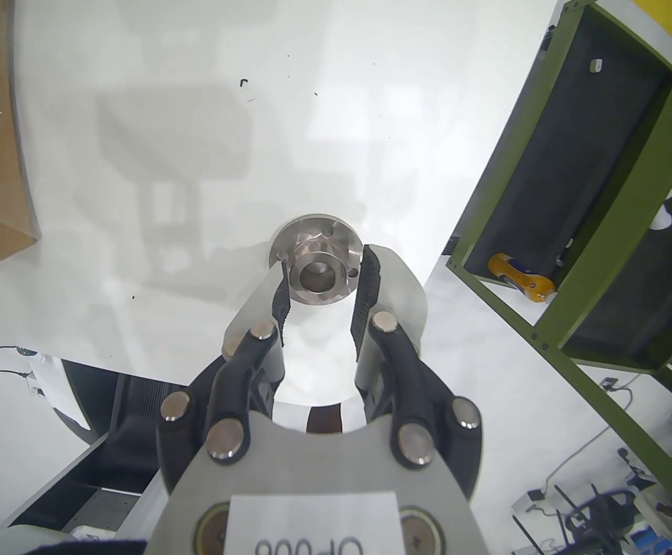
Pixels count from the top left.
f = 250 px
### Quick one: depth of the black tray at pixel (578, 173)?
585 mm.

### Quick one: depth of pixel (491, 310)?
946 mm.

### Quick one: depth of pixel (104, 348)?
180 mm.

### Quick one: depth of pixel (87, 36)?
99 mm.

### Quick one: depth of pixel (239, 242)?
146 mm.

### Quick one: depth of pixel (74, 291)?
158 mm.

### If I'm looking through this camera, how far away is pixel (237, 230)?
142 mm.

